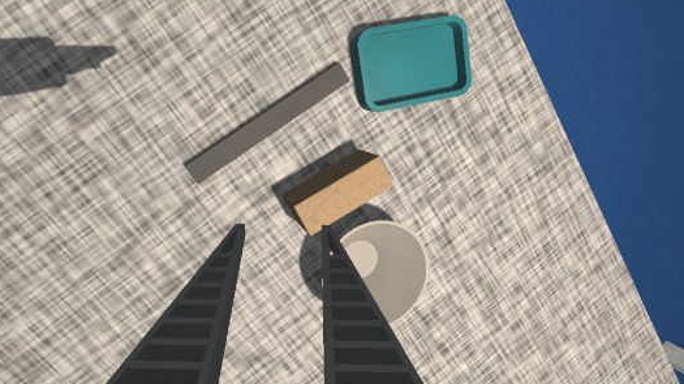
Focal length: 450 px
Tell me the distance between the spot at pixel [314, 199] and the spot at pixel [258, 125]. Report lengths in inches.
around 4 inches
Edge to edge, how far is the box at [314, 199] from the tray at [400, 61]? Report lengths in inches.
around 2 inches
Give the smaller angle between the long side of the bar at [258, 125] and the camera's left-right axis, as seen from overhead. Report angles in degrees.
around 32°
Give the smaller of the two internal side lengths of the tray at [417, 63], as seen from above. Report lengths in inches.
around 3 inches
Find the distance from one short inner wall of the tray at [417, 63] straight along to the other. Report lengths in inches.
around 5 inches
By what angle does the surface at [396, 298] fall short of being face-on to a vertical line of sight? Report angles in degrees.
around 57°
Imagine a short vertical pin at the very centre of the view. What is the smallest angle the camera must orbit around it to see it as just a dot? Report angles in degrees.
around 23°
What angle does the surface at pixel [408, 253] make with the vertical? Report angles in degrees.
around 33°
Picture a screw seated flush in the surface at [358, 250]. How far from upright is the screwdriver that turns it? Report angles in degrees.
around 0°
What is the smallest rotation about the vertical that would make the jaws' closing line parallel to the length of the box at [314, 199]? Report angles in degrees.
around 29°
